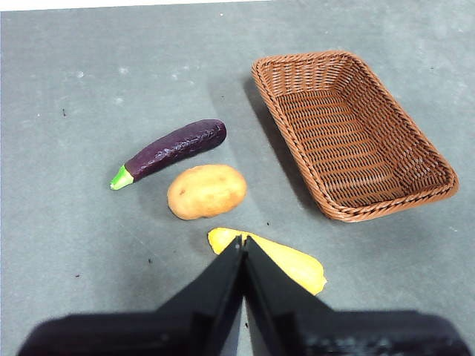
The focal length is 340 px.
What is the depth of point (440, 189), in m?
0.410
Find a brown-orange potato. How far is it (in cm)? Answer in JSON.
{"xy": [206, 191], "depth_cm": 37.9}
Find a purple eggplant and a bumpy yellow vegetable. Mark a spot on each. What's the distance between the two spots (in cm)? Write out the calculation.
Purple eggplant: pixel (172, 150), depth ≈ 43.5 cm
Bumpy yellow vegetable: pixel (286, 261), depth ≈ 35.2 cm
Offset in the image plane ≈ 18.3 cm
Depth offset = 43.5 - 35.2 = 8.3 cm
Total distance = √(offset in the image plane² + depth offset²) = √(18.3² + 8.3²) = 20.1 cm
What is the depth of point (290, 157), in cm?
49.9
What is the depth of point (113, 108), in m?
0.508
